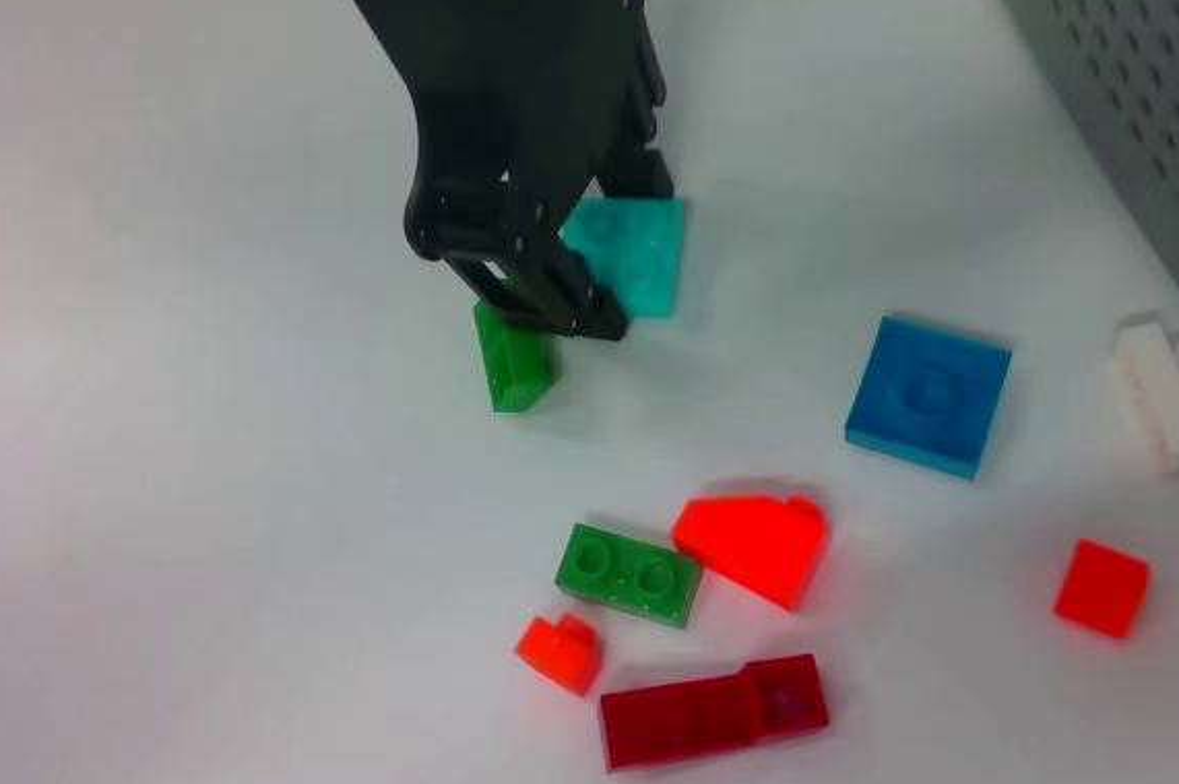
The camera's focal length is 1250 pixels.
To shift the view from the small green block at (612, 570) toward the red cube at (1101, 595), should the camera pan left or right?
=> right
Is more or less of the blue block at (932, 384) found on the photo's right half than on its left half?
=> more
To wedge a folded napkin into the gap between the red cube at (1101, 595) and the small green block at (612, 570), which side of the red cube at (1101, 595) should it go against, from the camera's view: right or left?
=> left
